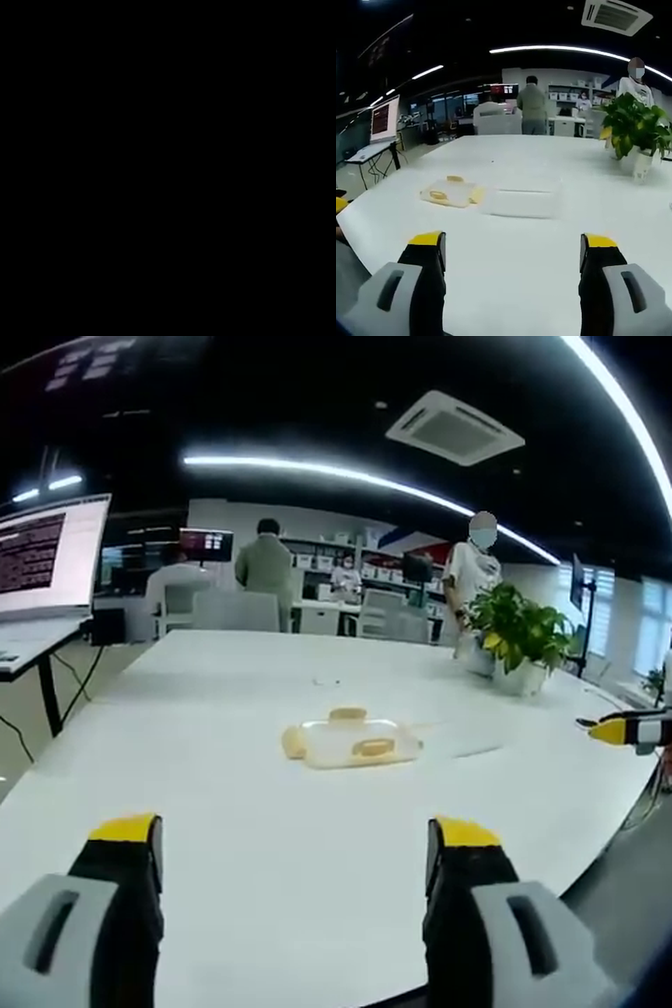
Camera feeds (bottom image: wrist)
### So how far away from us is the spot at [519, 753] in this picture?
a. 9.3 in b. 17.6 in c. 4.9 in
b. 17.6 in

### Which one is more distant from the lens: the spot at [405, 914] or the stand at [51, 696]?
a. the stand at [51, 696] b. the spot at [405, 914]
a. the stand at [51, 696]

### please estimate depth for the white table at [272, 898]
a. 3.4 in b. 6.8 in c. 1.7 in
b. 6.8 in

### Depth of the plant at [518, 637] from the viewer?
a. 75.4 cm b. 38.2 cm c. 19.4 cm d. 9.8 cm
a. 75.4 cm

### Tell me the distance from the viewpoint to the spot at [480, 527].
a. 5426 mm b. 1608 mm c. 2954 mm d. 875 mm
b. 1608 mm

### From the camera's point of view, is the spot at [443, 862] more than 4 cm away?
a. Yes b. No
a. Yes

